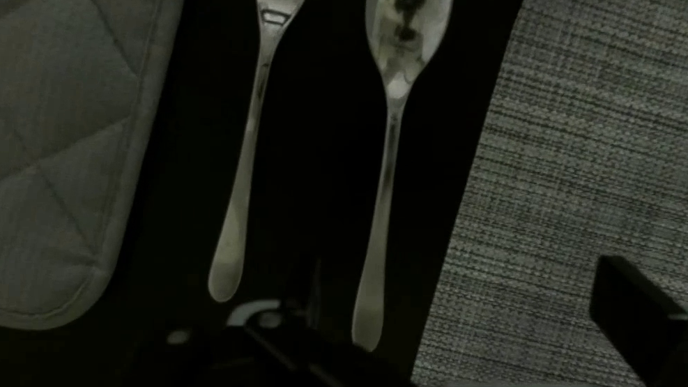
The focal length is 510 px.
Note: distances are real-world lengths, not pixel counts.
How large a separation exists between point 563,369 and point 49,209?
23.8cm

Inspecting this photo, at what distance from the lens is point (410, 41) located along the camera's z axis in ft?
0.672

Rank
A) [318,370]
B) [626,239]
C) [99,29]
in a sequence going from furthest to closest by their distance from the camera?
[626,239]
[99,29]
[318,370]

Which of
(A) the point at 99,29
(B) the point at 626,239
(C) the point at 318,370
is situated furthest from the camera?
(B) the point at 626,239

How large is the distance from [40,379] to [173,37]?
0.530 ft

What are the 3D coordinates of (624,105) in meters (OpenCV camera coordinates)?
(0.119, -0.037, 0.217)

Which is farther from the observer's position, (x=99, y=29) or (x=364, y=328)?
(x=364, y=328)

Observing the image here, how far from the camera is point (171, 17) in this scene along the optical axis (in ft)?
0.673

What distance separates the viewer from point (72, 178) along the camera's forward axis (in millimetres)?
212

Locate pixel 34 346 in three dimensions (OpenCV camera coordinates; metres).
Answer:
(-0.136, 0.068, 0.226)

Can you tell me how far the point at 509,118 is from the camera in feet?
0.711

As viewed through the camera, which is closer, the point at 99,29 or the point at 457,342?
the point at 99,29

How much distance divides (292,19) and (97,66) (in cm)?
7.9

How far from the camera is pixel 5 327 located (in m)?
0.225

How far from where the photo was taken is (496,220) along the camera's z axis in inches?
8.78

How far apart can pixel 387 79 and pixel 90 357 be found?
178mm

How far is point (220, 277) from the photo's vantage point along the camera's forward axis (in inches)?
8.78

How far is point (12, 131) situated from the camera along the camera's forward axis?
0.687ft

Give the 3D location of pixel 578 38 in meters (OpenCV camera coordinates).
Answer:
(0.097, -0.064, 0.212)

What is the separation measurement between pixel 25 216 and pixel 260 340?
0.156m

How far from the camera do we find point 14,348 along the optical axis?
0.226 m

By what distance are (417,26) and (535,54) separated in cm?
5.2

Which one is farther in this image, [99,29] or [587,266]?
[587,266]
